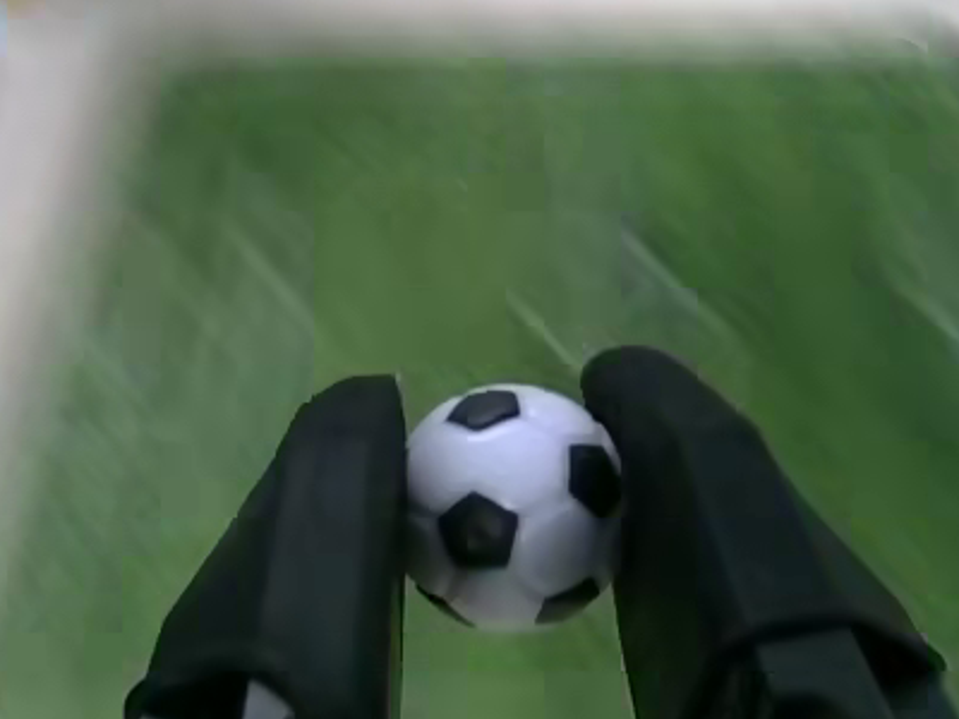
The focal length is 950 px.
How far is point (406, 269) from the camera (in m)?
0.21
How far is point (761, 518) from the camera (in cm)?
6.7
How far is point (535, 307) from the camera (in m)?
0.20
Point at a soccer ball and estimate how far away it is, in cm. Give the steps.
Pixel: (511, 502)
Edges: (515, 384), (515, 631)
Apparent span = 631 - 384 = 247 px
Real span: about 2.2 cm
Depth = focal length * real span / apparent span = 950 * 2.2 / 247 = 8.5 cm
